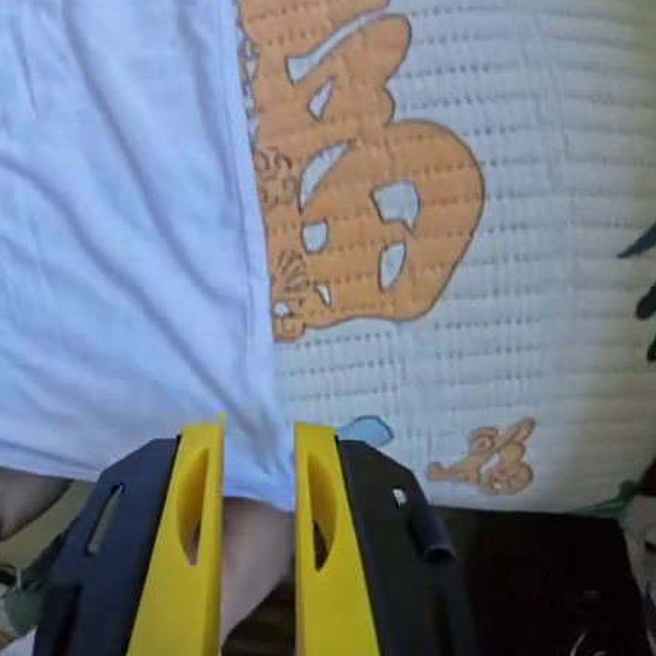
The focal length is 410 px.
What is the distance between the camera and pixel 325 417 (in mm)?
223

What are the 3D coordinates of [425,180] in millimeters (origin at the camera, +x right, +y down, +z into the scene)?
(45, -68, 185)

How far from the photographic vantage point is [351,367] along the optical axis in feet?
0.700

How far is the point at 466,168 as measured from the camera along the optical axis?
7.11 inches

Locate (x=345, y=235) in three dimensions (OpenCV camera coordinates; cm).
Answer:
(0.9, -4.4, 19.7)

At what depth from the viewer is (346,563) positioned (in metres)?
0.069

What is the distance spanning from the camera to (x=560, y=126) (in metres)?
0.168

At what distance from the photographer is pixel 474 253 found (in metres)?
0.191

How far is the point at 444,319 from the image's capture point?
7.91 inches

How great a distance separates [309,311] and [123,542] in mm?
155

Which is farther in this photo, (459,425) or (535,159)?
(459,425)

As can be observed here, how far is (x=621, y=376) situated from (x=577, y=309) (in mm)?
49

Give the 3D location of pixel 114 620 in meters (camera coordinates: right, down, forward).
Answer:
(-0.035, 0.048, 0.050)

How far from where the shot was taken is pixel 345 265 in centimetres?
20.1

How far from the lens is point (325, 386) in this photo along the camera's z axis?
0.218m

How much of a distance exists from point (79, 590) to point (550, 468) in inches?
9.79

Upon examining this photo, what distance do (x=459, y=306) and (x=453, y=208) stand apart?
0.150 feet

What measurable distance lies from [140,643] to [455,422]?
0.641ft

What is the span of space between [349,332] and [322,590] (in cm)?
15.3
